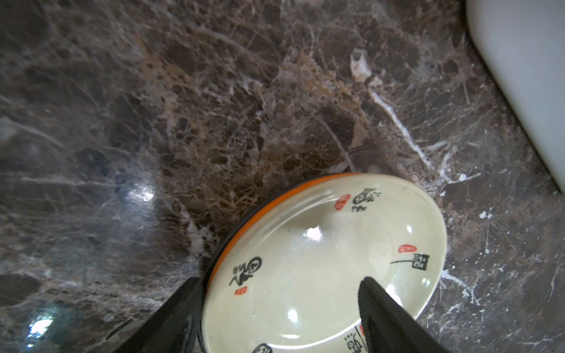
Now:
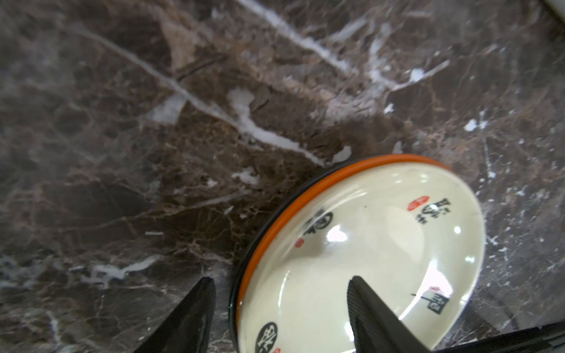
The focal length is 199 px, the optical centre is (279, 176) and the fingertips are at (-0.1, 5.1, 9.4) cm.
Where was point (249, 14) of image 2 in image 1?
[395, 127]
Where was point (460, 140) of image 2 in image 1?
[474, 222]
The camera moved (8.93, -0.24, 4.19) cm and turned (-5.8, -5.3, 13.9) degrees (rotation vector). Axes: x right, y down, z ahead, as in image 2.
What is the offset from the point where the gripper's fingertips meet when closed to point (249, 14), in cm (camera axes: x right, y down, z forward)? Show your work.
Match in image 1: (395, 127)
Lens distortion: small
With the camera's turn undone = (395, 127) rotated by (5.8, 5.3, -13.9) degrees = (407, 70)
Parallax in x = 407 - 249 = 158 px
Pixels from centre = 407 - 279 = 128 px
Depth = (focal length * move right - pixels from centre * move ahead) / parallax = (199 * 8.93 - 128 * 4.19) / 158 = (1777.07 - 536.32) / 158 = 1240.75 / 158 = 7.9 cm
Right of the camera ~ -1.2 cm
Down from the camera ~ -6.0 cm
Offset = (right, down, depth) - fingertips = (-1.2, -6.0, 7.9) - (-0.1, 5.1, 9.4) = (-1.1, -11.1, -1.5) cm
Between the fingers? no
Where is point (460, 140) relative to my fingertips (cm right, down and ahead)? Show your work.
Match in image 1: (474, 222)
Lens distortion: small
With the camera's turn undone = (474, 222) rotated by (5.8, 5.3, -13.9) degrees = (516, 150)
Parallax in x = 516 - 460 = 56 px
Pixels from centre = 516 - 279 = 237 px
Depth = (focal length * move right - pixels from centre * move ahead) / parallax = (199 * 8.93 - 237 * 4.19) / 56 = (1777.07 - 993.03) / 56 = 784.04 / 56 = 14.0 cm
Right of the camera ~ 12.8 cm
Down from the camera ~ -2.4 cm
Offset = (right, down, depth) - fingertips = (12.8, -2.4, 14.0) - (-0.1, 5.1, 9.4) = (12.9, -7.5, 4.6) cm
Between the fingers? no
